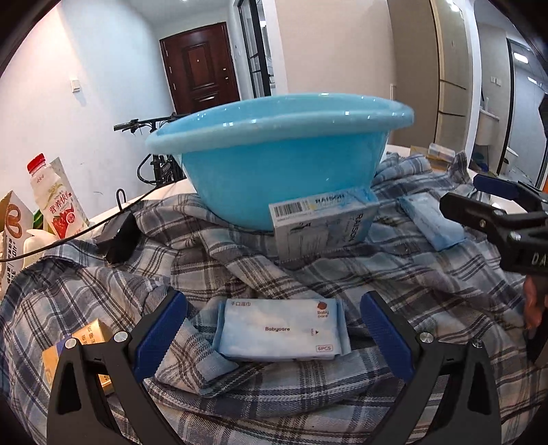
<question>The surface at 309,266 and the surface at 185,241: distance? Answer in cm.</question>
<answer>13.5cm.</answer>
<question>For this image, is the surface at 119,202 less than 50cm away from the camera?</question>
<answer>Yes.</answer>
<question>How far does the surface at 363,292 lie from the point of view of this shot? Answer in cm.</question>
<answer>15.0cm.</answer>
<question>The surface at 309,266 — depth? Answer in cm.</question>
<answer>18.2cm.</answer>
